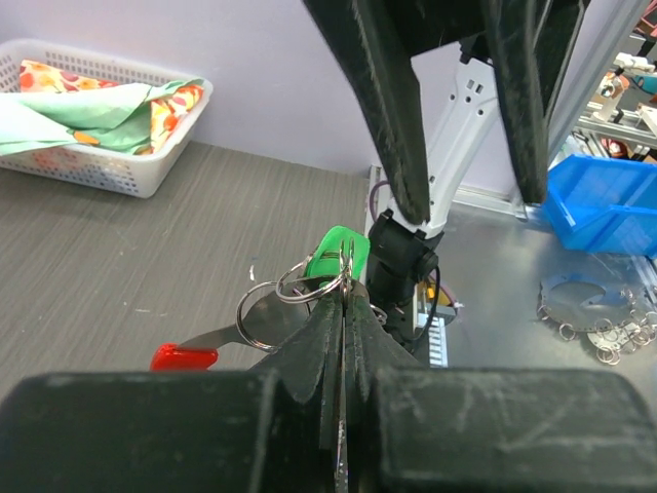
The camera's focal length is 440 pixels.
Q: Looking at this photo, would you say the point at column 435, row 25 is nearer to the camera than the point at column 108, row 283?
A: yep
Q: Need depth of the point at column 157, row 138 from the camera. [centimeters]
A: ~65.5 centimetres
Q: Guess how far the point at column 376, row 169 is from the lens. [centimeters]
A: ~84.6 centimetres
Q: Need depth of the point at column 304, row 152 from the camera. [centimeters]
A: ~84.5 centimetres
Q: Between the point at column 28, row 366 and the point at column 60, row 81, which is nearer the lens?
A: the point at column 28, row 366
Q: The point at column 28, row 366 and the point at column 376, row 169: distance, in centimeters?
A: ~61.3 centimetres
